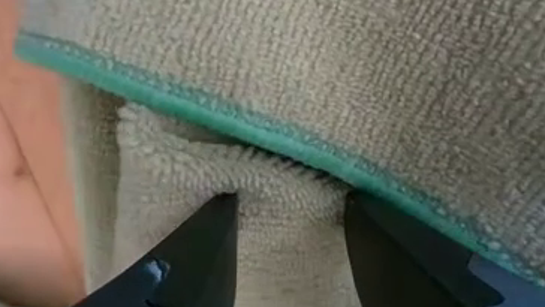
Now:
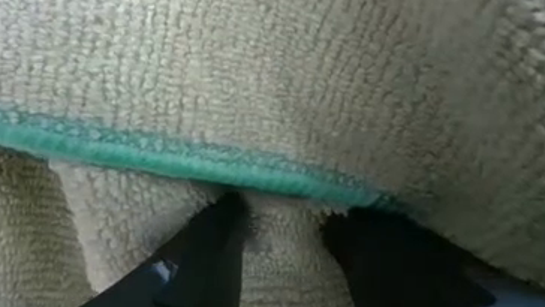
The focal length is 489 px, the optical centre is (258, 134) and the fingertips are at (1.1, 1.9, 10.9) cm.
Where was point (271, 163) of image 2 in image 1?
[305, 139]
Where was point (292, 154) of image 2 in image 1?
[325, 135]
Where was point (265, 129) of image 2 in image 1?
[307, 110]
